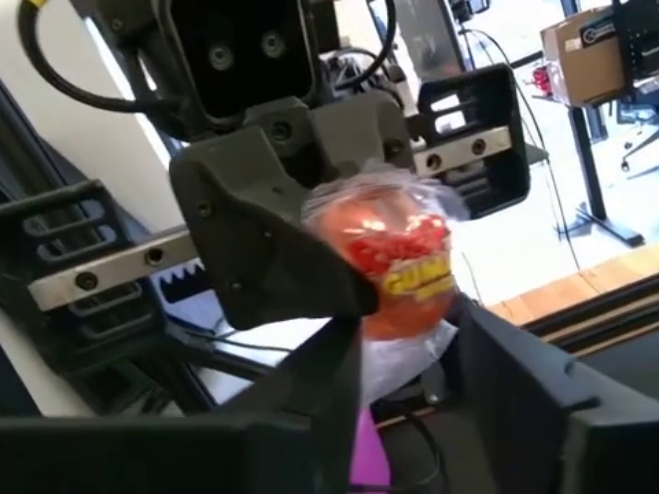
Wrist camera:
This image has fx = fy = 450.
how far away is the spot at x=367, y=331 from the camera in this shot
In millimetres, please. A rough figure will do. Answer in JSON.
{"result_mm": 99}

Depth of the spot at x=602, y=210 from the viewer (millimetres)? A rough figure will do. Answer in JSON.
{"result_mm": 2427}

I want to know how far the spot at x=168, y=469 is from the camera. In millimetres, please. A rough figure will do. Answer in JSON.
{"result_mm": 36}

